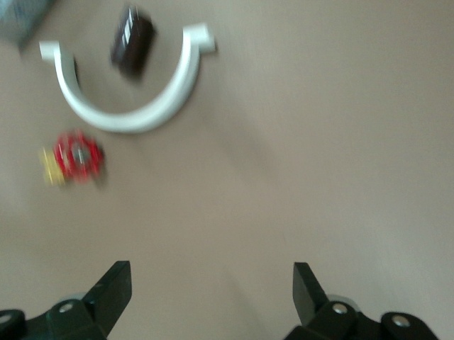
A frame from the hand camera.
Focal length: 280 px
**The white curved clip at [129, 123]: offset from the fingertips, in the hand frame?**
left: 9.4 cm, up: 10.3 cm, forward: 13.1 cm

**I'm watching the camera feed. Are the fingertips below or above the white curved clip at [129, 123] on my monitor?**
below

